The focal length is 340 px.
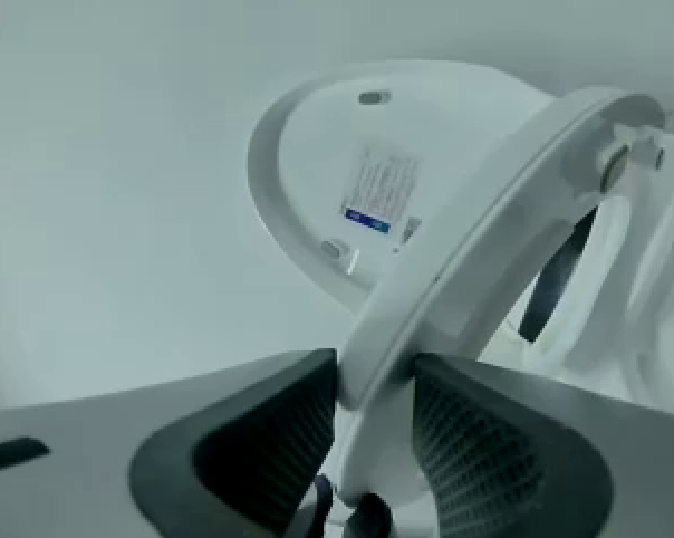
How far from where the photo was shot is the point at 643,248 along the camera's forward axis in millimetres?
324

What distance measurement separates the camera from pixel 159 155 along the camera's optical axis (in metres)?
0.61

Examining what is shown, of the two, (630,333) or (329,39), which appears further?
(329,39)

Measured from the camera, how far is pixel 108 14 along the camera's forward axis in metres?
0.51

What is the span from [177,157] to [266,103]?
0.723 feet

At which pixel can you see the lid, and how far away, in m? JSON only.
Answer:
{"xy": [353, 159], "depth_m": 0.523}

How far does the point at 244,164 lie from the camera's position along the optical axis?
1.915ft

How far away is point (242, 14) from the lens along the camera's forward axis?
1.557 feet

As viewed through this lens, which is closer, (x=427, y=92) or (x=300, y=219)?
(x=427, y=92)

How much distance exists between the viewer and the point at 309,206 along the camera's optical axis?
0.58 metres

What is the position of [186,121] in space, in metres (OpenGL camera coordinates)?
(-0.291, 0.265, -0.574)

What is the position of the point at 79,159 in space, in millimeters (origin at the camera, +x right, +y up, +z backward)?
(-602, 222, -662)

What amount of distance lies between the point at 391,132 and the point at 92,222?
0.71m

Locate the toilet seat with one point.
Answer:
[505, 217]

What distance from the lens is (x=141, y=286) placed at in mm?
750

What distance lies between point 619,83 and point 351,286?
2.089 ft

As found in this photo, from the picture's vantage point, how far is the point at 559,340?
438 millimetres

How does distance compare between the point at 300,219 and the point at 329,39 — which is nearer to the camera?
the point at 329,39

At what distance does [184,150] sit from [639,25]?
92.2 cm
